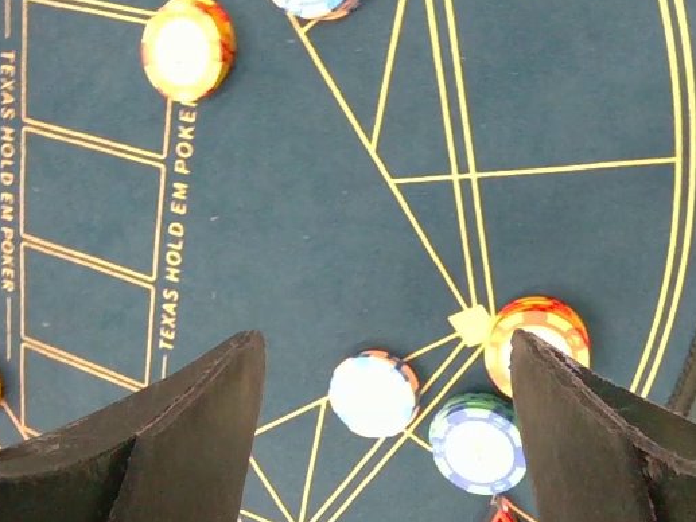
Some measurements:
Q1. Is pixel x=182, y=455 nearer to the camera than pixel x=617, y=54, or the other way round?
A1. pixel x=182, y=455

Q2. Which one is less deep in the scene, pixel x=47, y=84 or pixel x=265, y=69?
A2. pixel x=265, y=69

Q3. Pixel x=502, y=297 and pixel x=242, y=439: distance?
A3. 141mm

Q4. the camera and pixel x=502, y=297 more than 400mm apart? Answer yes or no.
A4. no

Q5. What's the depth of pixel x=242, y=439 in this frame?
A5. 130mm

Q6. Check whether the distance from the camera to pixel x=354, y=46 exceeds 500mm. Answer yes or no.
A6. no

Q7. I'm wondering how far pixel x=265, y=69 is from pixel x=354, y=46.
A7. 42mm

